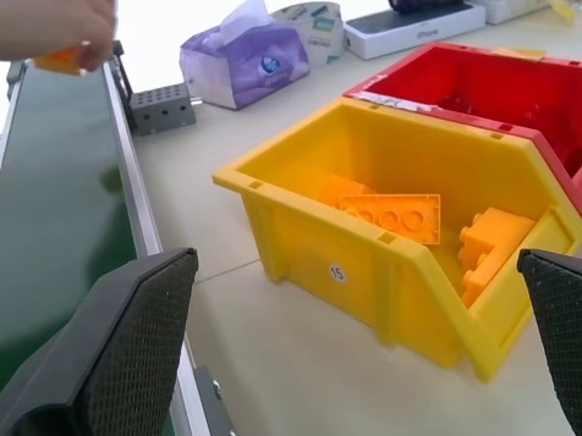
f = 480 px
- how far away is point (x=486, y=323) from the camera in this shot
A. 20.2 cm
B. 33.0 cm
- A
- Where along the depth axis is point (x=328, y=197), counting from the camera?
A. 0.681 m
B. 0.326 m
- B
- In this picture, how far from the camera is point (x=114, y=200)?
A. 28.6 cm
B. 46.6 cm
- A
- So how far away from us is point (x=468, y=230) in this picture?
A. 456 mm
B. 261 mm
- B
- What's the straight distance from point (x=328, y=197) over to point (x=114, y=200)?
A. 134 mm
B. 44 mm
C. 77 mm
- A
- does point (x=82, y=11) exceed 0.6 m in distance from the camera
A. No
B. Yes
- A
